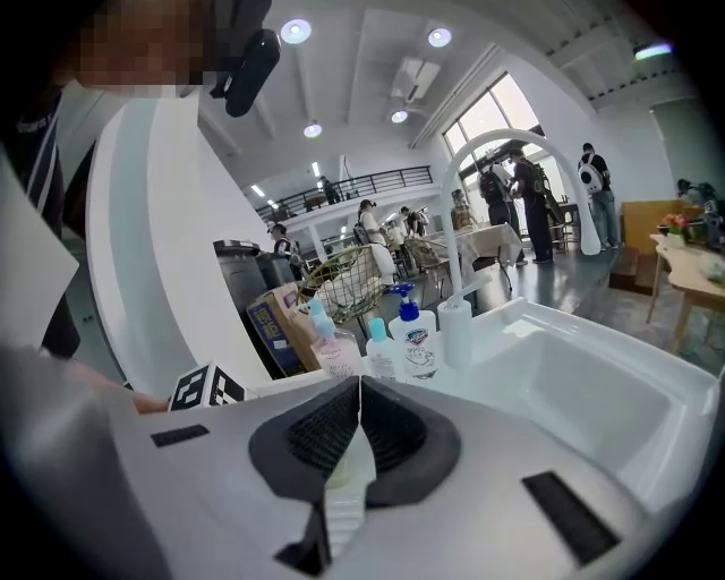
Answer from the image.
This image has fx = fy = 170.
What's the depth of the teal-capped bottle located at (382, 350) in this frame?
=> 10 inches
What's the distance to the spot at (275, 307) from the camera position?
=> 29 inches
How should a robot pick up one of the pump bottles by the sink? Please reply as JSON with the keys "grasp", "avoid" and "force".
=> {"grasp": "around the sides of the bottle's body, keeping it upright", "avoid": "pressing down on the pump head or knocking the neighbouring bottles", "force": "gentle but firm, since the bottle may be slippery if wet"}
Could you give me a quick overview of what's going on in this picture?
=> A gripper with dark, ridged jaws is in front of a white sink with a curved white faucet and a few bottles beside it. Behind it is a bright, high-ceilinged room with tables, a railed upper level and a large window. Several people are standing around in the background, some of them wearing what look like backpacks.
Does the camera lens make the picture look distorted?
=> Yes, it has a strong wide-angle, fisheye look, with curved lines and dark corners.
